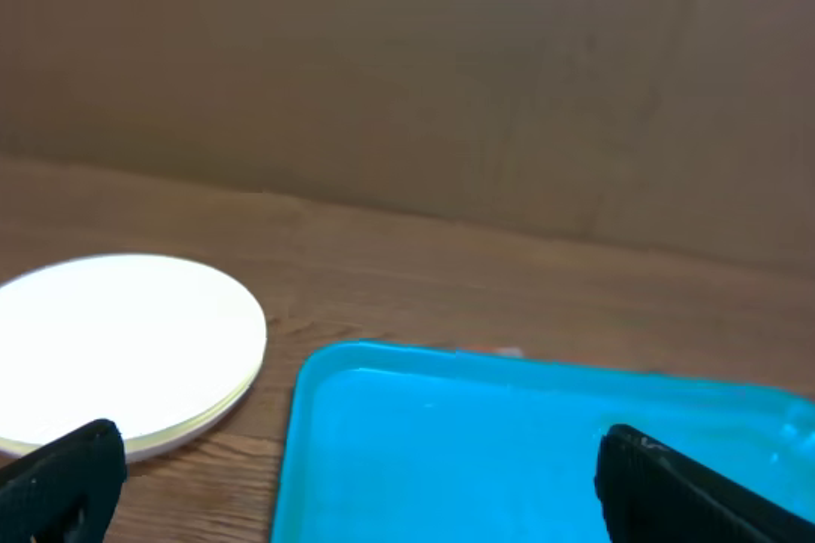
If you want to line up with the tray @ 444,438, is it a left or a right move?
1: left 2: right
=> 2
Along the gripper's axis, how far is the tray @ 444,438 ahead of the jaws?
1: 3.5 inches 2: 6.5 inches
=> 2
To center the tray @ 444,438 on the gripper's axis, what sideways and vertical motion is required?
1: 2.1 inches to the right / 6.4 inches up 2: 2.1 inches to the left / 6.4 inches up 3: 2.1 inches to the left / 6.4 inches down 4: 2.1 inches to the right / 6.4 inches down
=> 4
